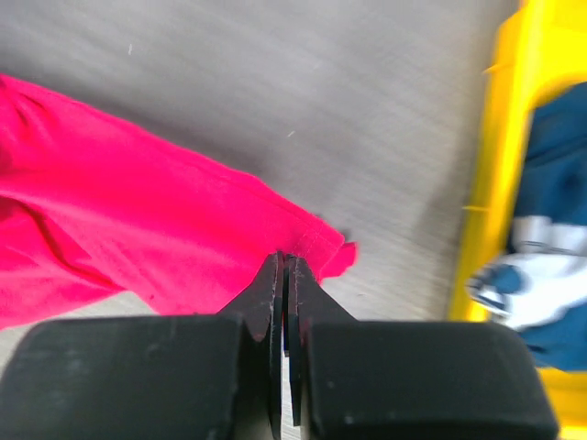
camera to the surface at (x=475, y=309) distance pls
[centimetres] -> 29.0
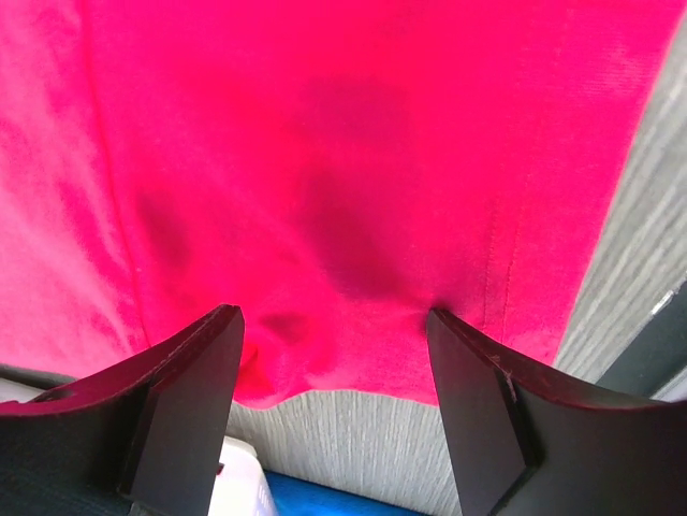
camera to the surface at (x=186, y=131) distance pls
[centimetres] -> 11.0
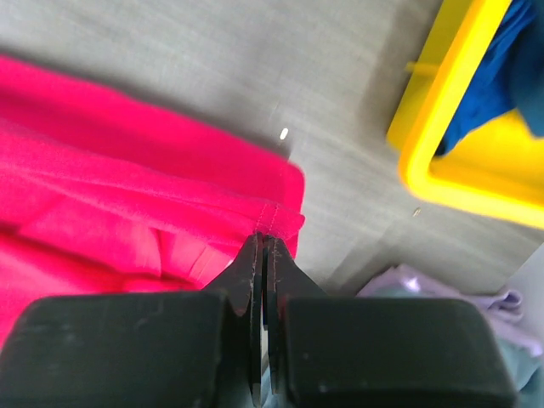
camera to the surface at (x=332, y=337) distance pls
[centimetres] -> 3.2
